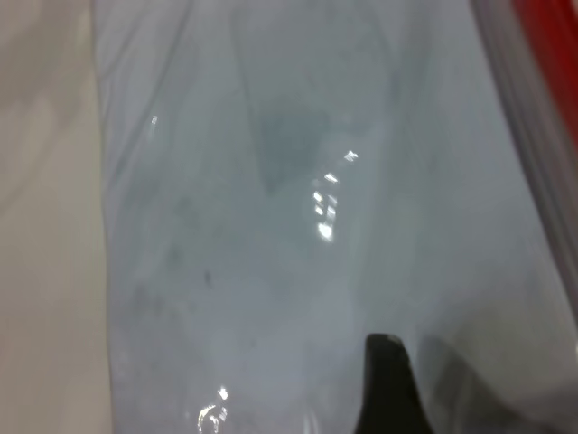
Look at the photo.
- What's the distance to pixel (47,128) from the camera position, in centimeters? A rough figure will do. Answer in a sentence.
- In this image, the depth of pixel (47,128) is roughly 37 cm.
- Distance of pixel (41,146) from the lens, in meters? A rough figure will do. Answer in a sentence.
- From the viewpoint of this photo, pixel (41,146) is 0.37 m away.
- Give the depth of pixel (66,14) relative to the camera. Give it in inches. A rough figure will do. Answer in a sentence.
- The depth of pixel (66,14) is 15 in.
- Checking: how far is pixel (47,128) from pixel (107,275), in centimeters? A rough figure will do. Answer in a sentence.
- Pixel (107,275) lies at a distance from pixel (47,128) of about 14 cm.
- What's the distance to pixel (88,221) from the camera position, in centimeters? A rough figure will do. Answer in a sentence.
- The z-distance from the camera to pixel (88,221) is 31 cm.
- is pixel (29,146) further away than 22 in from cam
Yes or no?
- no
